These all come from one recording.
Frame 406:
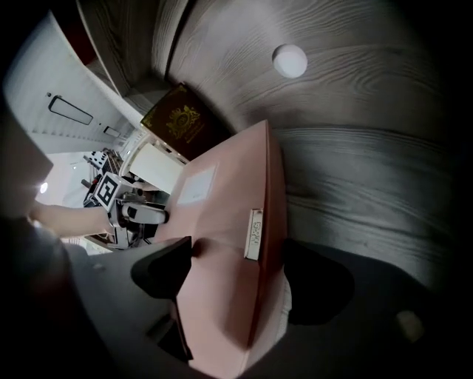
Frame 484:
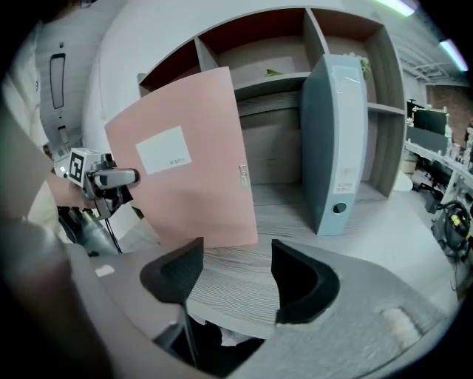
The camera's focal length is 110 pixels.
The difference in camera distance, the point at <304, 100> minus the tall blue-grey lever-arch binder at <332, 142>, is 8.7 centimeters.
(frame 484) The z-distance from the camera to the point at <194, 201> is 17.9 centimeters.
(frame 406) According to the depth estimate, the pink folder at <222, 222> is 9.3 centimeters from the camera.
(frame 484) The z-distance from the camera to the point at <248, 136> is 39.8 centimeters.
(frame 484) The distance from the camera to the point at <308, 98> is 18.6 centimeters.
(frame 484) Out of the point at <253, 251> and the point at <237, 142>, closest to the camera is the point at <237, 142>.
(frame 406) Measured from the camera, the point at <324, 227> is 9.8 centimeters away.
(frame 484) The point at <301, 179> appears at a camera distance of 40.6 centimeters.
